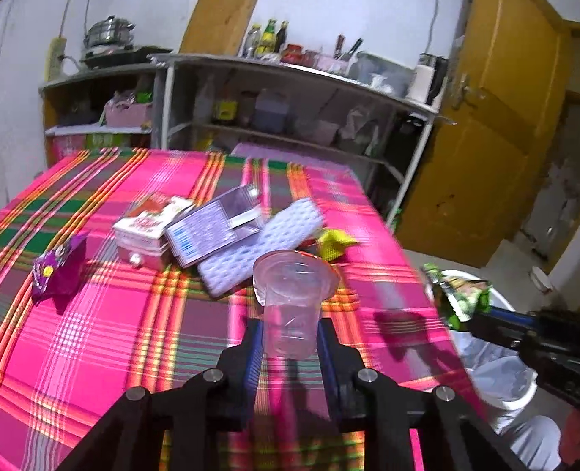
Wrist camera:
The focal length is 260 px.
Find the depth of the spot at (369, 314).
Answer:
216 millimetres
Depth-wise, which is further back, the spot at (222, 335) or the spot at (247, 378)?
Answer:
the spot at (222, 335)
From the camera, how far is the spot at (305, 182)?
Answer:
424 millimetres
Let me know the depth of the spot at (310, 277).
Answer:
128 millimetres
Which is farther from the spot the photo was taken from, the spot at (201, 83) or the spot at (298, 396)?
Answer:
the spot at (201, 83)
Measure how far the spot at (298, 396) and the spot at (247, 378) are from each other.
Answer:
88 millimetres
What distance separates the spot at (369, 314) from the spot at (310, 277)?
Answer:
117 millimetres
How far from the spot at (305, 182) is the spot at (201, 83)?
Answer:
992 millimetres
